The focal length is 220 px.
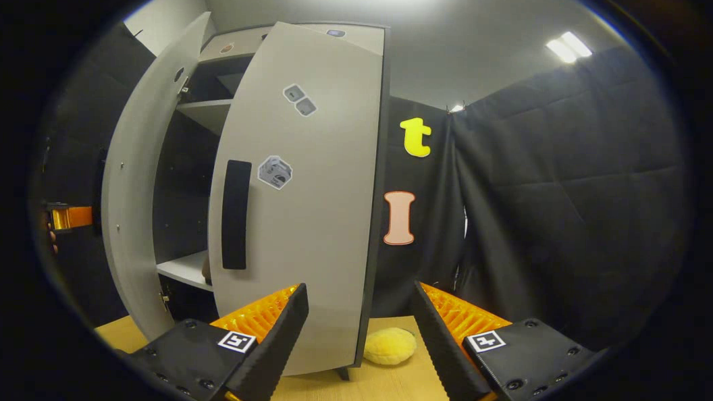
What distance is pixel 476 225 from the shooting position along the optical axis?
98.6 centimetres

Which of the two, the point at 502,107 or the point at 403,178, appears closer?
the point at 502,107

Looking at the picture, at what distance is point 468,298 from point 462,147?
3.200ft

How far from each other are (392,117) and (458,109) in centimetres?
46.4

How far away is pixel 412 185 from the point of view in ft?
3.899

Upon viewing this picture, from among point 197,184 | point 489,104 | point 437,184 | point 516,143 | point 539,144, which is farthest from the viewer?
point 437,184

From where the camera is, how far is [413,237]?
3.837 feet

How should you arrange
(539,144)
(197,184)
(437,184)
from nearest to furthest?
(197,184) < (539,144) < (437,184)

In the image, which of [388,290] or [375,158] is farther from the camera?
[388,290]

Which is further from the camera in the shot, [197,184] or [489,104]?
[489,104]

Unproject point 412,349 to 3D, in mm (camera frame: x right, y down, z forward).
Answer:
(163, 507, 485)

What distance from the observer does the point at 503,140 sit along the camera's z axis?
2.719 ft

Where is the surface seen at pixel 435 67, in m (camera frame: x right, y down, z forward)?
(0.562, -1.080, 1.202)

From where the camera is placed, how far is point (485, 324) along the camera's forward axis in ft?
0.255

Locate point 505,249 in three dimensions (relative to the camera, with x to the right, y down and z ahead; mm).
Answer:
(668, 254, 782)

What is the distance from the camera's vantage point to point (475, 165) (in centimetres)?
102.7

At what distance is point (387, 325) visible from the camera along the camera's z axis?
783 mm

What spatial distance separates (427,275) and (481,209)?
52.2cm

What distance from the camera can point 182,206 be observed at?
17.87 inches

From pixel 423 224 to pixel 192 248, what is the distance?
111.3cm

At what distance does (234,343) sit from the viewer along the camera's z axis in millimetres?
59

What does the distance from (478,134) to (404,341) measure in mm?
1153

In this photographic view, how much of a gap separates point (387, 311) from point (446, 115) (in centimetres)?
147.3
